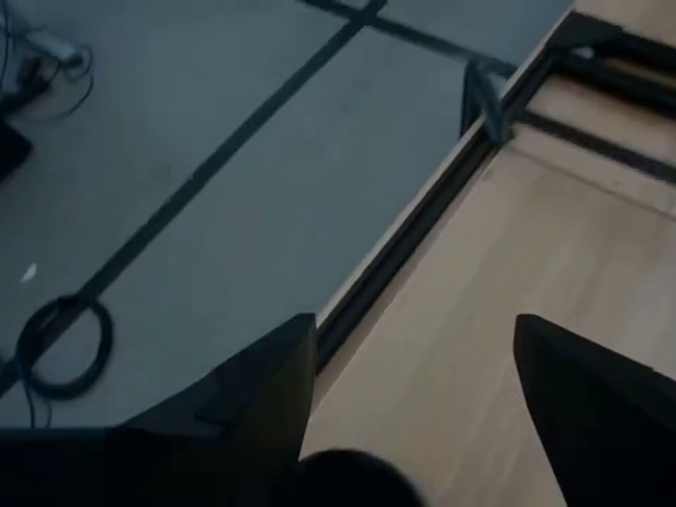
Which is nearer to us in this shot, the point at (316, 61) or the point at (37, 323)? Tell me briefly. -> Looks like the point at (37, 323).
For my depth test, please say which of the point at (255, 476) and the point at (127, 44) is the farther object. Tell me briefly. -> The point at (127, 44) is more distant.
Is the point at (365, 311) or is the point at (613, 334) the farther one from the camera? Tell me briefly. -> The point at (365, 311) is farther.
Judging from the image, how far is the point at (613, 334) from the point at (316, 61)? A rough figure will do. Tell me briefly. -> roughly 1.7 m
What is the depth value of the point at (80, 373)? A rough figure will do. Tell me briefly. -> The camera is 1.3 m from the point at (80, 373).
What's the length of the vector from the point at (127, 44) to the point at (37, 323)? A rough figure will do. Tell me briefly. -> Best guess: 1.2 m.
